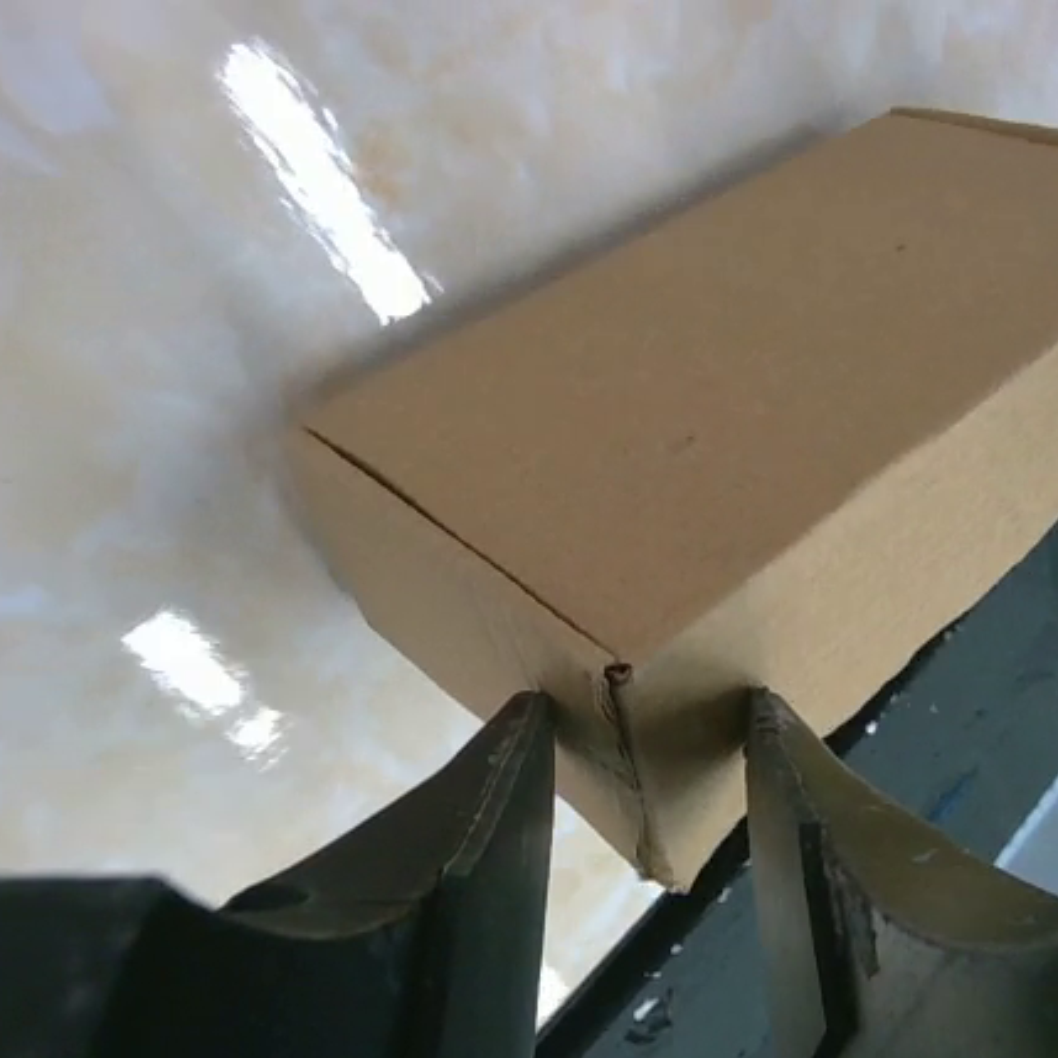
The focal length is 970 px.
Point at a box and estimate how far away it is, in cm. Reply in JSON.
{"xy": [728, 462], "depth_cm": 14.9}
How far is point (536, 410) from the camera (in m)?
0.165
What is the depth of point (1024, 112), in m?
0.303
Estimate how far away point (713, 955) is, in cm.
31.3
